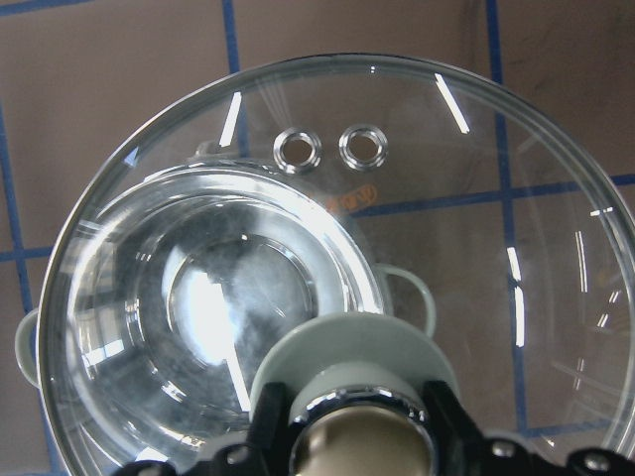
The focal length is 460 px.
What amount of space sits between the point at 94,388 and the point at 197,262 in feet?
0.257

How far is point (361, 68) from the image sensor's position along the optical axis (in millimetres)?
207

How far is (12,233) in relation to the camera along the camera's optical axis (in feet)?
1.486

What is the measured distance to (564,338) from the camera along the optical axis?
44.1 centimetres

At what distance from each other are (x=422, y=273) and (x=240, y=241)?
242 millimetres

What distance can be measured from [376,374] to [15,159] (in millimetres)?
457

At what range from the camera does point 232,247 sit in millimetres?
254

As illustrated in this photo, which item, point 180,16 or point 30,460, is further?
point 30,460

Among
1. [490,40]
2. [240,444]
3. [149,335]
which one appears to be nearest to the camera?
[240,444]

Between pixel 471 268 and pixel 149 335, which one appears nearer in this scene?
pixel 149 335

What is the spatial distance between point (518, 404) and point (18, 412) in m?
0.506

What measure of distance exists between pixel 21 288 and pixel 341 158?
0.387m

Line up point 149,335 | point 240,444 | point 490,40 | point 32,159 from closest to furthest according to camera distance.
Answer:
point 240,444
point 149,335
point 490,40
point 32,159

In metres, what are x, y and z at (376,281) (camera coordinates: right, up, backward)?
(0.030, -0.026, -0.259)

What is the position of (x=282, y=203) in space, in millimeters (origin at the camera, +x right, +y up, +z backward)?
(-22, 16, -242)

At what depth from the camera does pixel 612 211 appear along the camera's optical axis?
0.664 ft

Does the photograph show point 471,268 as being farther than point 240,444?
Yes

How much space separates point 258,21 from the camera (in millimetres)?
424

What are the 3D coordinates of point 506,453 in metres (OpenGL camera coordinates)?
(0.043, -0.052, -0.108)

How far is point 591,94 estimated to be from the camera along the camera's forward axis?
413mm

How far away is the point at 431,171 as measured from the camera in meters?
0.429

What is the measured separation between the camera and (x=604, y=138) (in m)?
0.416

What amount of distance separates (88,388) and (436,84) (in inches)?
8.47
